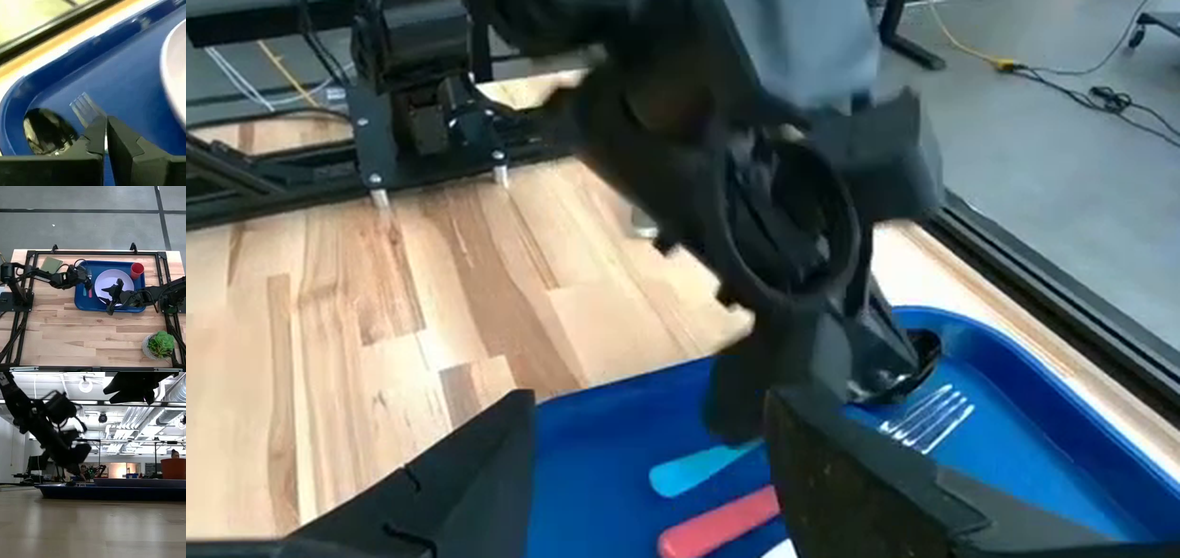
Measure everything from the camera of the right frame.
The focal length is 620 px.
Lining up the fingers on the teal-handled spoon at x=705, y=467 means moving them 0.046 meters to the right and 0.148 meters down.
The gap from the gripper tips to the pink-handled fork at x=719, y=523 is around 0.232 meters.
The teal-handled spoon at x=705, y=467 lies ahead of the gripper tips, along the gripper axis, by 0.195 meters.
